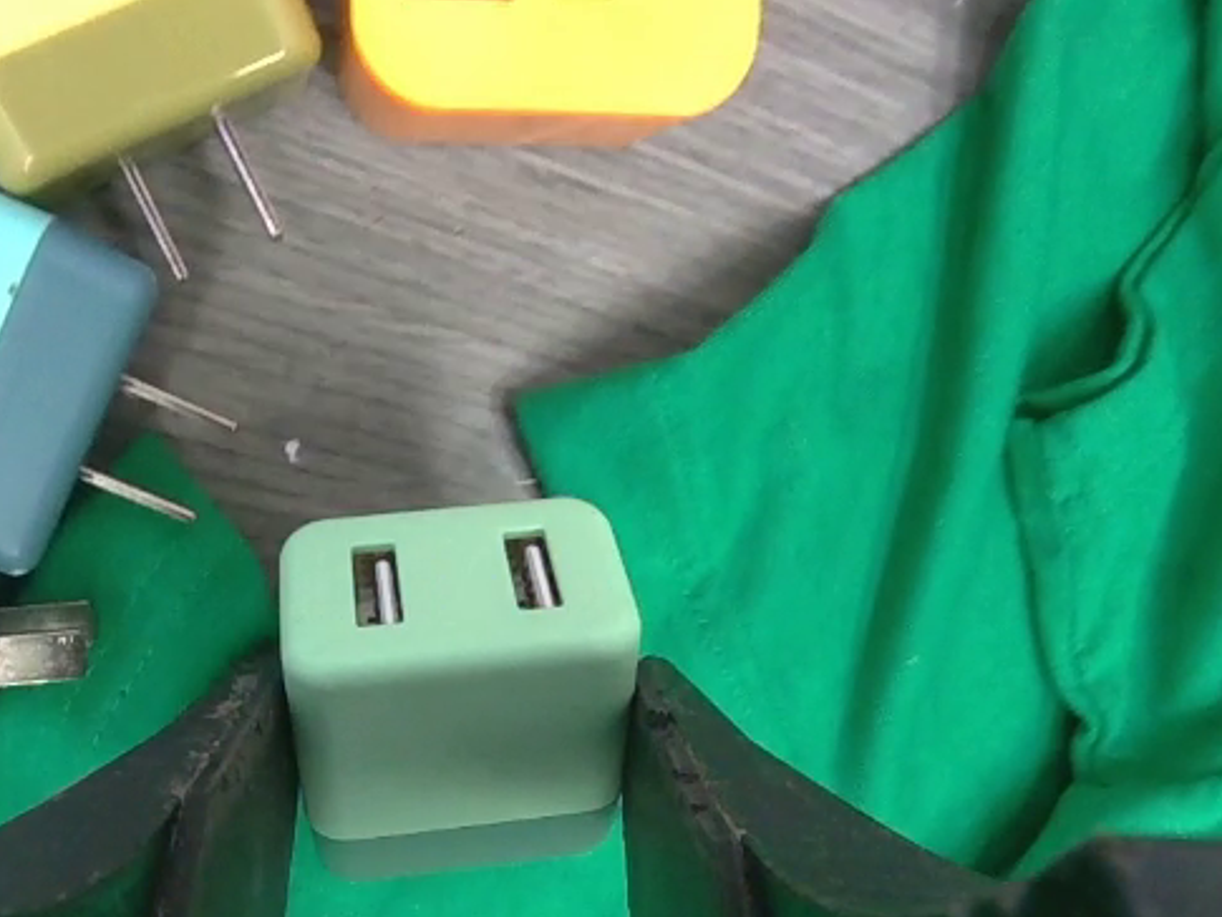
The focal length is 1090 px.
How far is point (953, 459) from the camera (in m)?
0.178
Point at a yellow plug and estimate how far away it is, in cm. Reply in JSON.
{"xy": [84, 36], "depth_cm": 11.5}
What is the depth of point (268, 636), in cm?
15.7
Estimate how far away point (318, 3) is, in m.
0.145
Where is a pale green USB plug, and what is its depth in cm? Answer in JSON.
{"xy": [457, 666], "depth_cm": 11.9}
